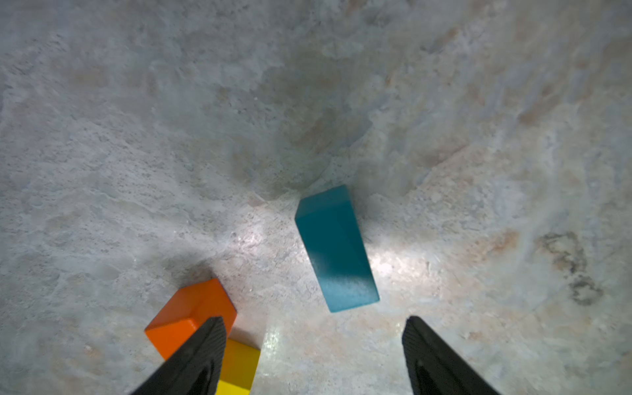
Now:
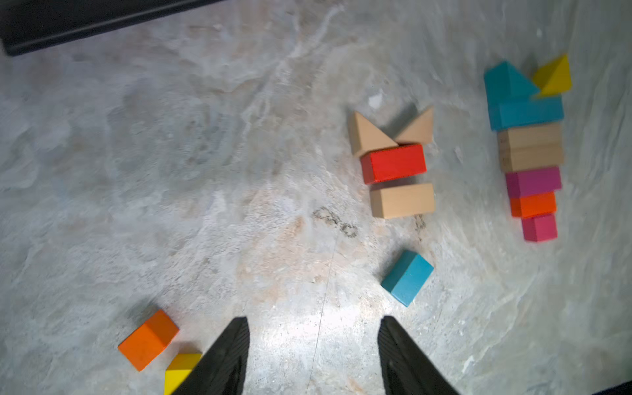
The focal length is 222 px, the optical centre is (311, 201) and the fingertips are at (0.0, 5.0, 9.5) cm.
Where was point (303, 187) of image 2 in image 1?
[565, 177]
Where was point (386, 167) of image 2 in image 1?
out of view
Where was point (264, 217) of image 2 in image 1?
[447, 205]
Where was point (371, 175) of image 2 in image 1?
out of view
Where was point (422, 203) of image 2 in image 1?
out of view
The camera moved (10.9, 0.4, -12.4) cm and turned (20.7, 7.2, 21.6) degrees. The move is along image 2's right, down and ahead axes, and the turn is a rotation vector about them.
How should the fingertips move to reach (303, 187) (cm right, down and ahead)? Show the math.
Same point in image 1: (565, 177)
Lens distortion: small
Corrected for the turn = (565, 177) rotated by (-20.7, -7.2, -21.6) degrees = (492, 180)
Parallax in x = 492 - 303 = 189 px
Pixels from centre = 492 - 311 = 181 px
Depth = (focal length * move right - pixels from centre * move ahead) / parallax = (222 * 10.9 - 181 * (-12.4)) / 189 = (2419.8 - (-2244.4)) / 189 = 4664.2 / 189 = 24.7 cm
Right of the camera = (x - centre x) * depth / focal length = (303 - 311) * 24.7 / 222 = -0.9 cm
Down from the camera = (y - centre y) * depth / focal length = (187 - 201) * 24.7 / 222 = -1.6 cm
From the fingertips = (right, down, depth) - fingertips = (-0.9, -1.6, 24.7) - (0.0, 5.0, 9.5) = (-0.9, -6.6, 15.2) cm
Between the fingers? no
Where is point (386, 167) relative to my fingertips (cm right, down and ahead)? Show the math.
Same point in image 1: out of view, so can't triangulate
Depth ~ 22.9 cm
Right of the camera ~ 7.7 cm
Down from the camera ~ -3.3 cm
From the fingertips = (right, down, depth) - fingertips = (7.7, -3.3, 22.9) - (0.0, 5.0, 9.5) = (7.7, -8.3, 13.4) cm
Between the fingers? no
